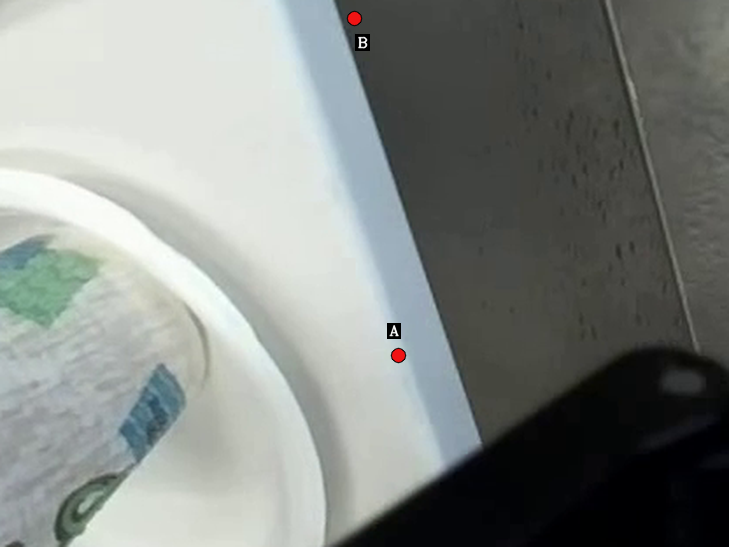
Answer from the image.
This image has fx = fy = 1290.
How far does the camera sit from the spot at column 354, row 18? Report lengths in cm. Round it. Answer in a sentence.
The depth of the spot at column 354, row 18 is 32 cm.

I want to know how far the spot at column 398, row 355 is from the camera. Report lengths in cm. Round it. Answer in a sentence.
The distance between the camera and the spot at column 398, row 355 comes out to 33 cm.

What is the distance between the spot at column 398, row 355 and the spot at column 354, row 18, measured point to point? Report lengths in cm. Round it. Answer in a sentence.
The vector from the spot at column 398, row 355 to the spot at column 354, row 18 has a length of 8 cm.

